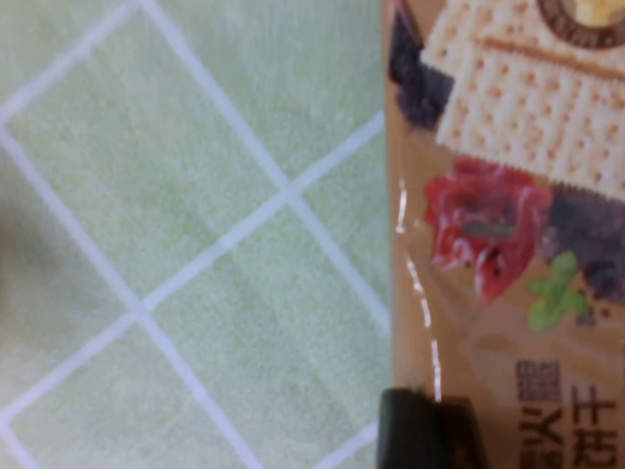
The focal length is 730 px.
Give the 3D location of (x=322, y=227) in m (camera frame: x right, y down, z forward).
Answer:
(0.002, -0.001, 0.145)

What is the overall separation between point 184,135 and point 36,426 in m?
0.069

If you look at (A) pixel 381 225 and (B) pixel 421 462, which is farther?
(A) pixel 381 225

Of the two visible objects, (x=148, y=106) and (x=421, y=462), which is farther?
(x=148, y=106)

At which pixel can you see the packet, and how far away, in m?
(531, 186), 0.093 m

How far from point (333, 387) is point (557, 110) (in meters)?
0.076

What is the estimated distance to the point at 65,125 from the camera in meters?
0.147

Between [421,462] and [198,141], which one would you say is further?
[198,141]

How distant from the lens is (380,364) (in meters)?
0.146

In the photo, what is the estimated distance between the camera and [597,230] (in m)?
0.092

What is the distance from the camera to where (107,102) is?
146 millimetres

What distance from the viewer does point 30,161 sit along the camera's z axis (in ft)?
0.485

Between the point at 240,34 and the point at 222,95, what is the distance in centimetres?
1.2

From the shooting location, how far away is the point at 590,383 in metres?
0.091

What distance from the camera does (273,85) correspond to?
5.63 inches

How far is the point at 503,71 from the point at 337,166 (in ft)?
0.176

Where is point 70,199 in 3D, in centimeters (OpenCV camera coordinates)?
(-4.9, -0.7, 14.8)

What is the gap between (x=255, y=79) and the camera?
5.64 inches
